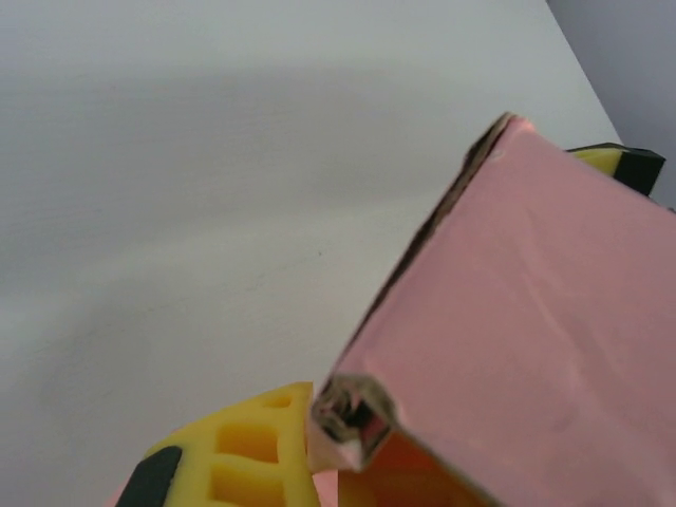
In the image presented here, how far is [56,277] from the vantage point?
0.675 feet

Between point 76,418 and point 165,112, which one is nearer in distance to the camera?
point 76,418

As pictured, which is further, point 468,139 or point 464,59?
point 464,59

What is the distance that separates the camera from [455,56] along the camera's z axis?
1.345 feet

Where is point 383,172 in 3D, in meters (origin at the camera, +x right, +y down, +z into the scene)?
(0.038, -0.063, 0.322)

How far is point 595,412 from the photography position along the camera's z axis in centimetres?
5.0

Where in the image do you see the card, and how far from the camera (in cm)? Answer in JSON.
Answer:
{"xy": [540, 316], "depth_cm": 5.5}

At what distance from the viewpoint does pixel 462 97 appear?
0.394 metres

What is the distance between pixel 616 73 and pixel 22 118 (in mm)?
627

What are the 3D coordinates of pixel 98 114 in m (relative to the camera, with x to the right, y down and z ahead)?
(-0.137, -0.081, 0.239)

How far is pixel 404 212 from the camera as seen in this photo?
0.318m

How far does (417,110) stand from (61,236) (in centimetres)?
28.4

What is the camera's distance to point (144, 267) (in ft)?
0.739

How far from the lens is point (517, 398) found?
52 mm

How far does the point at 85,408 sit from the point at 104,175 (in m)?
0.123

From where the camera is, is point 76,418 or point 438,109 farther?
point 438,109

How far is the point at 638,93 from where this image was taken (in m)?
0.513

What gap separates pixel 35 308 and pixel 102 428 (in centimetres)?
6.6
